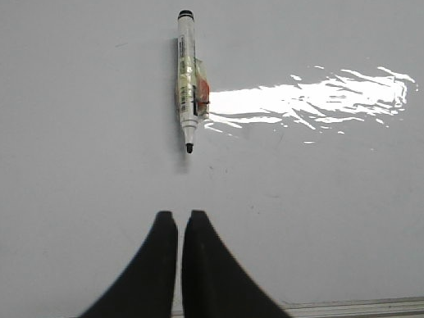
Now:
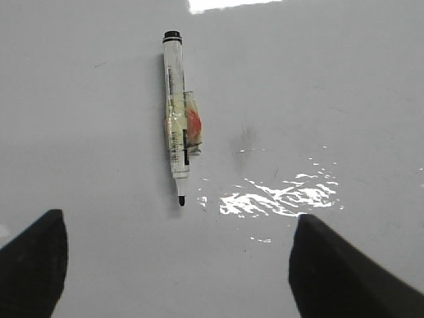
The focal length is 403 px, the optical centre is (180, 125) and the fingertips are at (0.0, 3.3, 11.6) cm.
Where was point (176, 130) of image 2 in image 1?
[186, 85]
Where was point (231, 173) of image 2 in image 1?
[240, 137]
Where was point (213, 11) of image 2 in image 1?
[223, 4]
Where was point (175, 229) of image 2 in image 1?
[183, 183]
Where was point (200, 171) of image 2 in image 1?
[209, 133]
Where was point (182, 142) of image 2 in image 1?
[191, 95]
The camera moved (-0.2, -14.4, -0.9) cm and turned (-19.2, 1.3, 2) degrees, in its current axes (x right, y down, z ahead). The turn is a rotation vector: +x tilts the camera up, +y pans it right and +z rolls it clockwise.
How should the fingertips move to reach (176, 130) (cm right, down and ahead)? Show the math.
In image 1: (186, 85)
Lens distortion: small
Corrected for the turn = (186, 85) rotated by (19.2, -1.3, -2) degrees = (173, -62)
Parallax in y = -62 - 130 = -192 px
Pixels from centre = -62 - 125 = -187 px
Depth = (focal length * move down - pixels from centre * move ahead) / parallax = (403 * (-14.4) - (-187) * (-0.9)) / (-192) = (-5803.2 - 168.3) / (-192) = -5971.5 / (-192) = 31.1 cm
Right of the camera = (x - centre x) * depth / focal length = (176 - 180) * 31.1 / 403 = -0.3 cm
Down from the camera = (y - centre y) * depth / focal length = (130 - 125) * 31.1 / 403 = 0.4 cm
Offset = (right, down, depth) - fingertips = (-0.3, 0.4, 31.1) - (0.0, 3.3, 11.6) = (-0.3, -2.9, 19.5) cm
Would closing now pinch that exact spot? no
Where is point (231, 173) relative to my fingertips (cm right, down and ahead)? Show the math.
In image 1: (240, 137)
Lens distortion: small
Corrected for the turn = (240, 137) rotated by (19.2, -1.3, -2) degrees = (231, -4)
Parallax in y = -4 - 173 = -177 px
Pixels from centre = -4 - 125 = -129 px
Depth = (focal length * move down - pixels from centre * move ahead) / parallax = (403 * (-14.4) - (-129) * (-0.9)) / (-177) = (-5803.2 - 116.1) / (-177) = -5919.3 / (-177) = 33.4 cm
Right of the camera = (x - centre x) * depth / focal length = (231 - 180) * 33.4 / 403 = 4.2 cm
Down from the camera = (y - centre y) * depth / focal length = (173 - 125) * 33.4 / 403 = 4.0 cm
Offset = (right, down, depth) - fingertips = (4.2, 4.0, 33.4) - (0.0, 3.3, 11.6) = (4.2, 0.7, 21.8) cm
Would closing now pinch that exact spot? no
